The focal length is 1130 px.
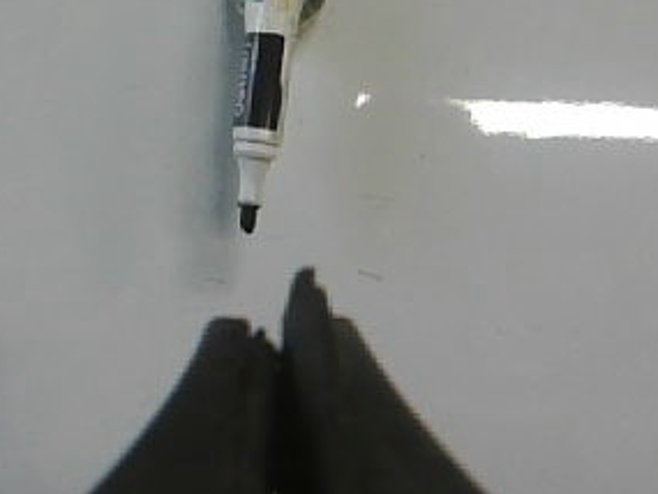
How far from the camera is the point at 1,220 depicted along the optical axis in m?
0.352

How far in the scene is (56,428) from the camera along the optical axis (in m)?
0.355

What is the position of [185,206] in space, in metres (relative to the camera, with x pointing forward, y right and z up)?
(0.355, -0.045, 0.013)

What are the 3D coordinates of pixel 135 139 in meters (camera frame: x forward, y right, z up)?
(0.353, -0.061, 0.034)

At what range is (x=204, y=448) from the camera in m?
0.095

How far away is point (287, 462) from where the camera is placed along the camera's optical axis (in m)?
0.116

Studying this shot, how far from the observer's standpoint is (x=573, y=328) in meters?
0.362

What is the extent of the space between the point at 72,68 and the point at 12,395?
0.104 metres

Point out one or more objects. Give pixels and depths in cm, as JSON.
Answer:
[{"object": "board", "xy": [596, 121], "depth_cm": 35.9}]

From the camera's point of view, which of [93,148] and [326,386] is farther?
[93,148]

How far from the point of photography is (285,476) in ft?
0.380

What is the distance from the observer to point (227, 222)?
356 mm

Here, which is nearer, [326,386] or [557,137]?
[326,386]

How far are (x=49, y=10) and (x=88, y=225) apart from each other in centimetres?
6.9

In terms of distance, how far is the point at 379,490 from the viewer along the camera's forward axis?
8.8 cm

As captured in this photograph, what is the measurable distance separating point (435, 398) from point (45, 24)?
0.557ft

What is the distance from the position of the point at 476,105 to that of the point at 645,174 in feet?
0.187
